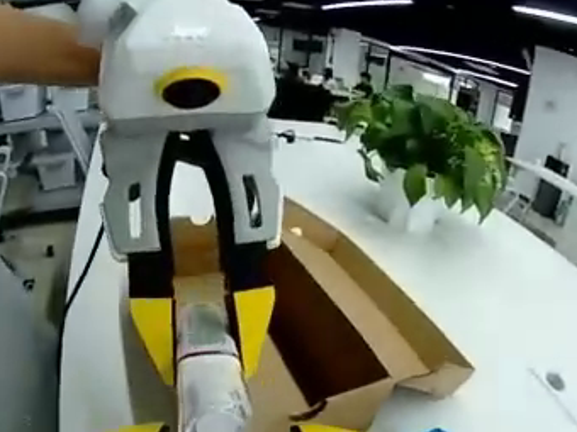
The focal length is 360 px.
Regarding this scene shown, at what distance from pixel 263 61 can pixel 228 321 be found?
0.123 meters

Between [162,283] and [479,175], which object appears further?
[479,175]

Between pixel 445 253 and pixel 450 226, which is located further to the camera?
pixel 450 226

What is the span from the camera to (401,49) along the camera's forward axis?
592.4 centimetres

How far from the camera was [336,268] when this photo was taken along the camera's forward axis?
19.84 inches

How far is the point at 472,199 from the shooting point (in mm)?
640

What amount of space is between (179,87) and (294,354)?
308mm

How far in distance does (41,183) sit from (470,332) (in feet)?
8.068

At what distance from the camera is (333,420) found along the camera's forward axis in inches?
8.87

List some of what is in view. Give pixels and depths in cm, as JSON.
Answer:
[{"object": "shoe box", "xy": [330, 317], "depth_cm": 31.6}]

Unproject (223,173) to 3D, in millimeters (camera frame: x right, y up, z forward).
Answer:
(-32, 22, 176)

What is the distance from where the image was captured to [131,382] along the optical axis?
0.949 feet

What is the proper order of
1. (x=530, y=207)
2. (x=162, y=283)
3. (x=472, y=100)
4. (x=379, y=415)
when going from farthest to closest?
(x=472, y=100) > (x=530, y=207) > (x=379, y=415) > (x=162, y=283)

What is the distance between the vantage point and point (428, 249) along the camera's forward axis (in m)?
0.667

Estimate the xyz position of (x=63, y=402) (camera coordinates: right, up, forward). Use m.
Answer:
(-0.202, -0.167, 0.245)

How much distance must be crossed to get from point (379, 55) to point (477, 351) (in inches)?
263.65

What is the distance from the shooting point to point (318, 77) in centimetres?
629.8

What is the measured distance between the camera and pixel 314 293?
1.118ft
